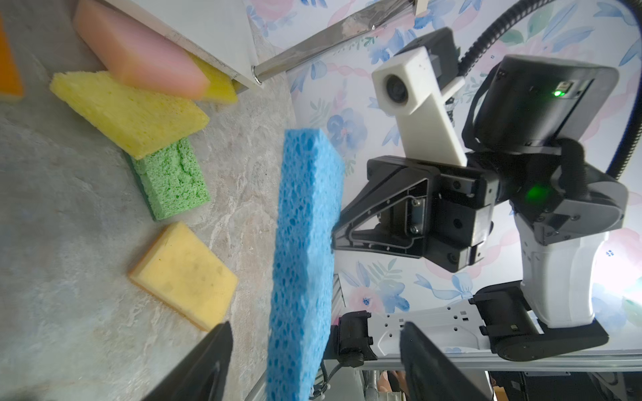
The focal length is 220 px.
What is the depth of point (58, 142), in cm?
18.9
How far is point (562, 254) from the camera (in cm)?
24.4
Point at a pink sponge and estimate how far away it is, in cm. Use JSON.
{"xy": [145, 61], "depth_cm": 22.2}
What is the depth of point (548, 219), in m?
0.204
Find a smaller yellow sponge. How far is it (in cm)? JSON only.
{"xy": [221, 94], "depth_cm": 37.0}
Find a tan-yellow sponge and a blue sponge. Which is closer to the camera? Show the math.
Tan-yellow sponge: pixel (179, 272), depth ≈ 24.2 cm
Blue sponge: pixel (315, 268), depth ≈ 12.1 cm
Comparison: 12.1 < 24.2
Answer: blue sponge
